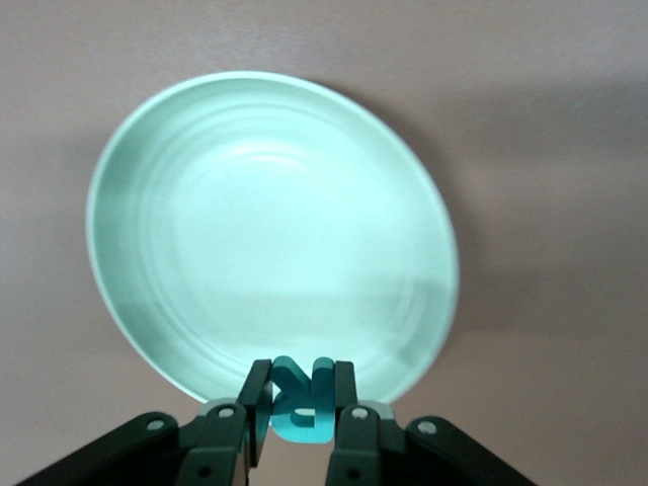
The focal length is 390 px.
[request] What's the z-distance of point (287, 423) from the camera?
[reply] about 15.1 centimeters
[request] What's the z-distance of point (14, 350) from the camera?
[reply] about 30.1 centimeters
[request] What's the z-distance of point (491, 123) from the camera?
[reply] about 18.2 centimeters
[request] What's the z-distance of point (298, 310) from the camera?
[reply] about 23.2 centimeters
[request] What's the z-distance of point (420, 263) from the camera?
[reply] about 19.9 centimeters
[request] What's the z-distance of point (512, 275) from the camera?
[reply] about 20.5 centimeters
